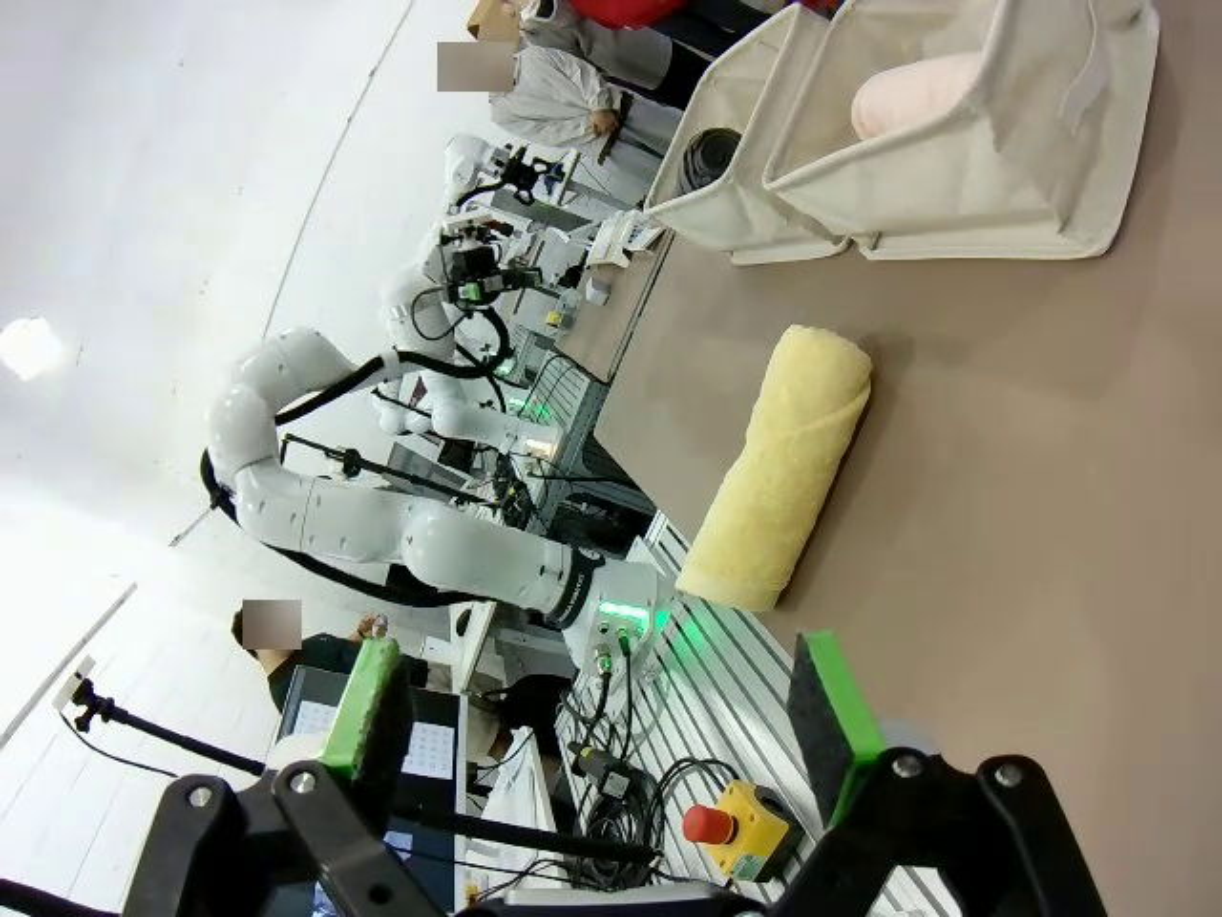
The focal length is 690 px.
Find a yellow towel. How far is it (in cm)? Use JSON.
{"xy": [785, 469], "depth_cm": 48.2}
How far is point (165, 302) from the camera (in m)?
3.843
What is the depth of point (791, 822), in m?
0.595
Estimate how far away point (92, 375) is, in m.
3.731
